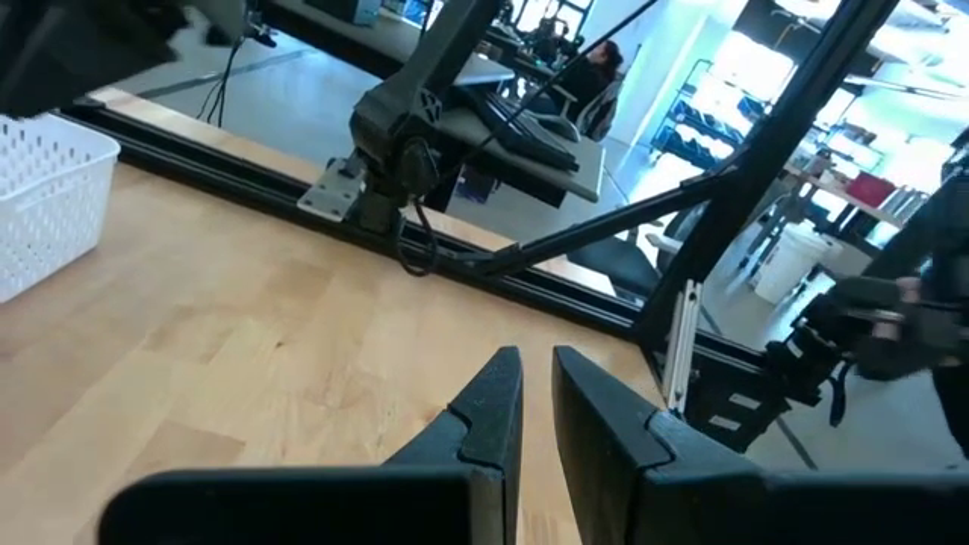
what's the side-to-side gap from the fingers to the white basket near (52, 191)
Best guess: 0.286 meters to the left.
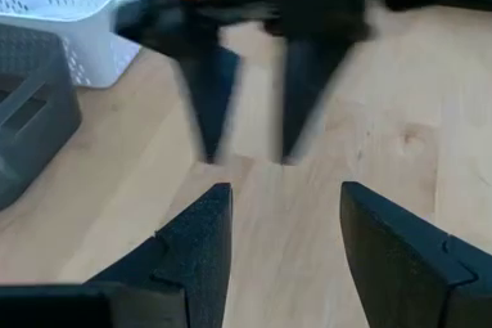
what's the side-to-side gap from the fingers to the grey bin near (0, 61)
Best guess: 0.247 meters to the left.
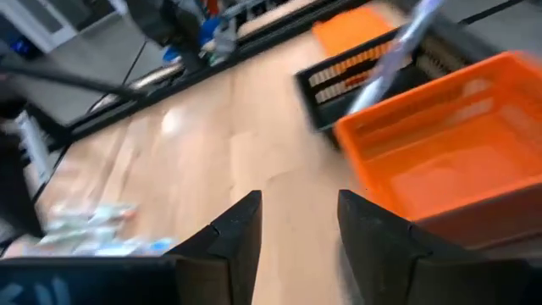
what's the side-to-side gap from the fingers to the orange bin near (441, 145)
Best guess: 0.146 meters to the right.
